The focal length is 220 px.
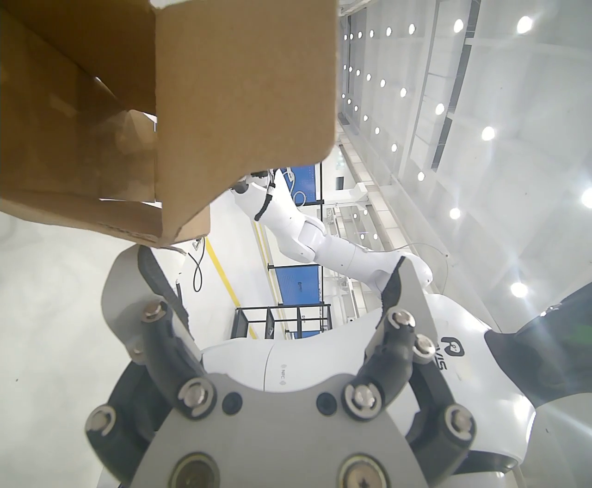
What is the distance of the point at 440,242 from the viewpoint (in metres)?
4.225

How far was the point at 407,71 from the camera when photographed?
4534 mm

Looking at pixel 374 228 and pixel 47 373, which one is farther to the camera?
pixel 374 228

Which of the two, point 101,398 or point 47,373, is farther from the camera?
point 101,398

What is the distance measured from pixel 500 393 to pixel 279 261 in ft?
13.516

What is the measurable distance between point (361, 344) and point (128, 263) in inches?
16.64

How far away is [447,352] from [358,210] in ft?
20.892

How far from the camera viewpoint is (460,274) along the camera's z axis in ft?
12.714

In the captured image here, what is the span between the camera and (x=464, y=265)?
12.982 feet

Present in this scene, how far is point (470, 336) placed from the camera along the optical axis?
1.138ft

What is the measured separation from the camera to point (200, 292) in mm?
1802

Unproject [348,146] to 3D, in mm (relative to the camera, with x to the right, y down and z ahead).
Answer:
(1990, -3087, 6672)

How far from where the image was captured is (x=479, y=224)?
3.612 m

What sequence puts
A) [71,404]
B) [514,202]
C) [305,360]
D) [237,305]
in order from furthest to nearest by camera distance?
[514,202], [237,305], [305,360], [71,404]

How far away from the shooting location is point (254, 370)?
0.467m

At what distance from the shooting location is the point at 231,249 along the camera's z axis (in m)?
2.632

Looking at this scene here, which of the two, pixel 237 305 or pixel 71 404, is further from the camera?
pixel 237 305

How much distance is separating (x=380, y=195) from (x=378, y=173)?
61.5cm

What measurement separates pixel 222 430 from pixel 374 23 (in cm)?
785.6

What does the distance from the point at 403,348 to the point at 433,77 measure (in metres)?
5.865

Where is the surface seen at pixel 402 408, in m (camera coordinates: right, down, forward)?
(0.185, 0.250, 0.329)

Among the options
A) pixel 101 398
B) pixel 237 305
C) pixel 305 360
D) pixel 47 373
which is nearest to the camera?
pixel 47 373

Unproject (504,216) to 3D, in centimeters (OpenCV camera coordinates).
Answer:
(345.7, -48.4, 324.5)
